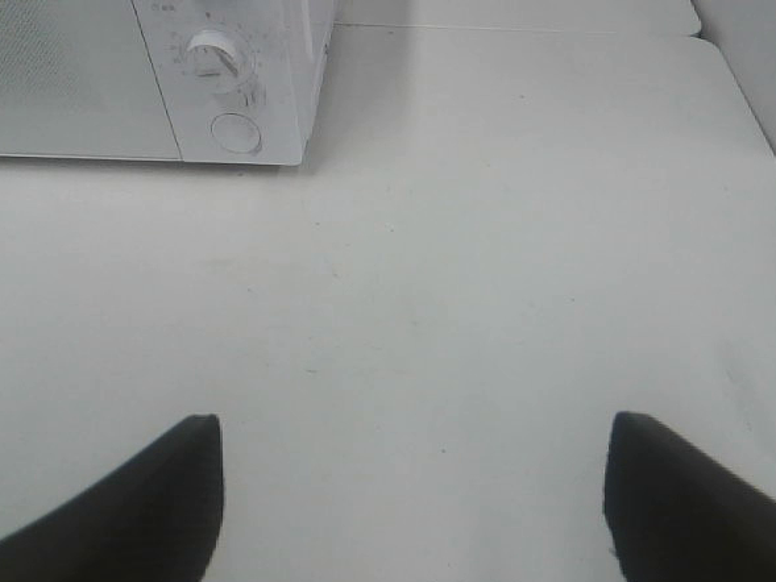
How far left/right must the TCP travel to sit in line with the round door button at x=236, y=132?
(A) right by 12 centimeters (B) left by 12 centimeters
(B) left by 12 centimeters

How far does the microwave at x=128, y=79 sit from the gripper fingertips?
(A) 20 centimeters (B) 94 centimeters (C) 43 centimeters
(C) 43 centimeters

would 50 centimeters of forward travel leave the gripper short of the round door button at x=236, y=132
(A) Yes (B) No
(B) No

